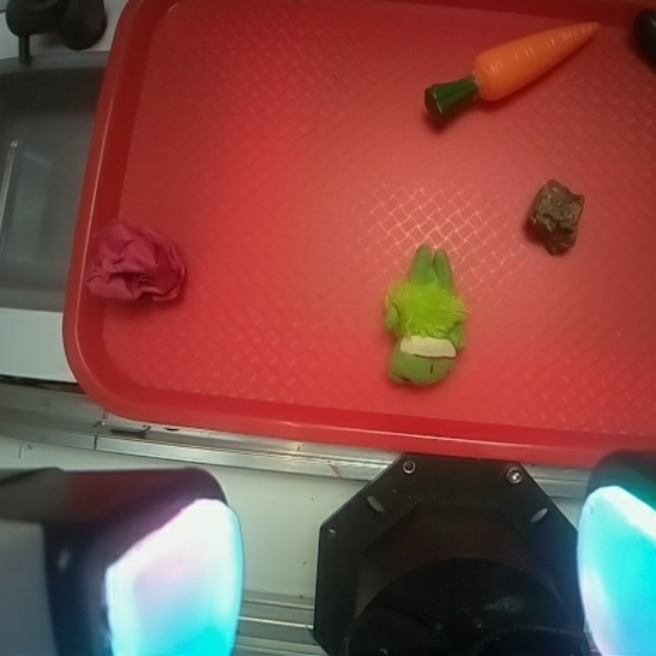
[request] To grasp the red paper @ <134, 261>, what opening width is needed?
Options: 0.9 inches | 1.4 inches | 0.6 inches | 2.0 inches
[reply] 2.0 inches
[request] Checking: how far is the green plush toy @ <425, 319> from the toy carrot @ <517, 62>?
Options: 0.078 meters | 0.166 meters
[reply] 0.166 meters
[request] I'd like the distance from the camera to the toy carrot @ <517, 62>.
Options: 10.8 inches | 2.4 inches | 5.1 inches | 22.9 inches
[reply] 10.8 inches
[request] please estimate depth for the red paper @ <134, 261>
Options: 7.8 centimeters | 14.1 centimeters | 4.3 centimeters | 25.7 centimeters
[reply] 25.7 centimeters
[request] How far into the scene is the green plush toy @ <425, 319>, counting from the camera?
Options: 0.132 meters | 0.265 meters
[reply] 0.265 meters
